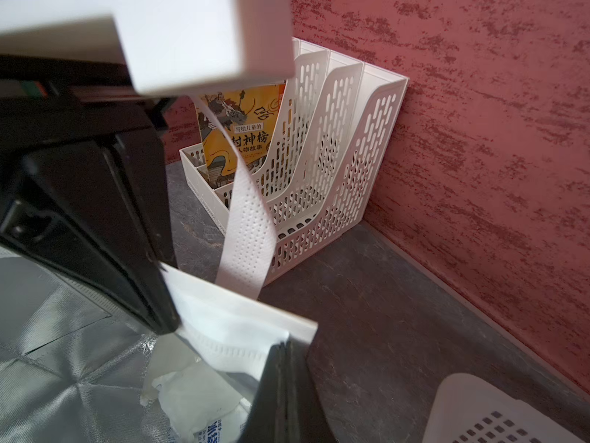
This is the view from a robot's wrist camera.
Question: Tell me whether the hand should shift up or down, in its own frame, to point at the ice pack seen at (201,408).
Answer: down

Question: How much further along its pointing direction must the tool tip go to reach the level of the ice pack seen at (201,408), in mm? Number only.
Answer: 92

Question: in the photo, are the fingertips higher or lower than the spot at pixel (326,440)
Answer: higher

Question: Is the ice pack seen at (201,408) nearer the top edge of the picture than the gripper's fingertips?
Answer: no

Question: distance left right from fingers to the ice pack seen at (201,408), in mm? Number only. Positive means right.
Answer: -90

